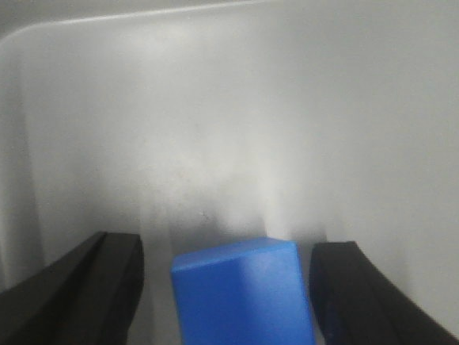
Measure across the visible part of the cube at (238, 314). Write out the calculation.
Real span ≈ 3.5 cm
Edges: (180, 325), (307, 303)
Span in pixels = √((307 - 180)² + (325 - 303)²) = 129 px
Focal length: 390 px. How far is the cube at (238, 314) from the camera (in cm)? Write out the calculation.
Distance = focal length · real span / span in pixels = 390 · 3.5 / 129 = 10.6 cm
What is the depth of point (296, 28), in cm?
14.3
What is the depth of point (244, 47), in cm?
14.1
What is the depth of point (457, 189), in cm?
14.6
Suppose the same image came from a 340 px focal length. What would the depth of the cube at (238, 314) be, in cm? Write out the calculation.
Distance = focal length · real span / span in pixels = 340 · 3.5 / 129 = 9.2 cm
